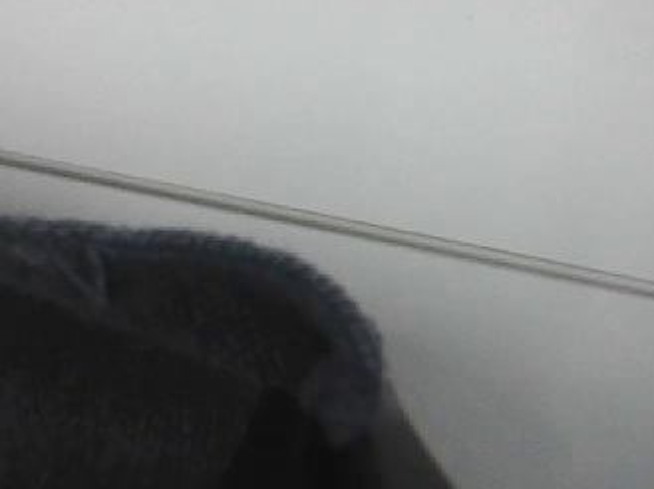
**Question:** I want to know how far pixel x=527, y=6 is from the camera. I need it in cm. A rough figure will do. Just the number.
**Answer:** 19

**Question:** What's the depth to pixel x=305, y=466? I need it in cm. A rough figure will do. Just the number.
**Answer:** 10

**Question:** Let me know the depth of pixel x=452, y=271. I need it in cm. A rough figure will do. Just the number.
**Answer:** 17

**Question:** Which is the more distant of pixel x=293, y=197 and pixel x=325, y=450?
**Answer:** pixel x=293, y=197

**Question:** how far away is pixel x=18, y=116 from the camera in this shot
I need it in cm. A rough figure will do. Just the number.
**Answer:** 19

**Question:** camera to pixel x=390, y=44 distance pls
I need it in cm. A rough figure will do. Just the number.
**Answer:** 19

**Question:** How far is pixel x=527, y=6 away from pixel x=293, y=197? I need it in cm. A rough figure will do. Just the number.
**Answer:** 6

